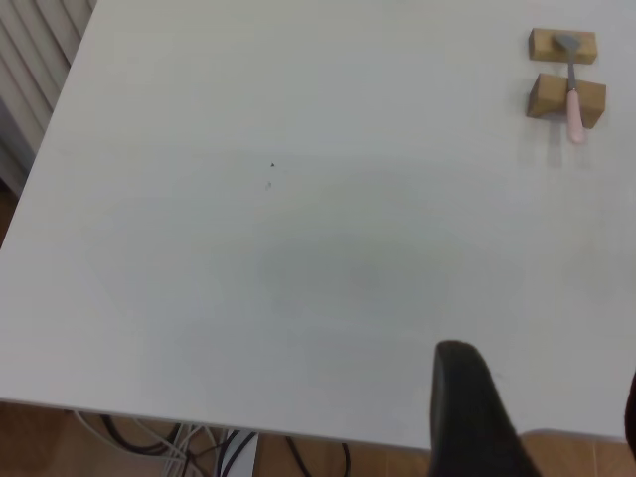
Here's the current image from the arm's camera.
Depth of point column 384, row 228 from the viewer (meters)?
The depth is 0.524 meters.
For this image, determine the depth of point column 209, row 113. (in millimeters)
Looks like 579 millimeters.
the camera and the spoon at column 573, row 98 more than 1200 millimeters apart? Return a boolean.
false
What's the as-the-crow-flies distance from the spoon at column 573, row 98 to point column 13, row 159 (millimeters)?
Roughly 1160 millimeters.
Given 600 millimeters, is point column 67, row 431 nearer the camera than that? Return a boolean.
false
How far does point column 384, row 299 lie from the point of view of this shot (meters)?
The depth is 0.495 meters.
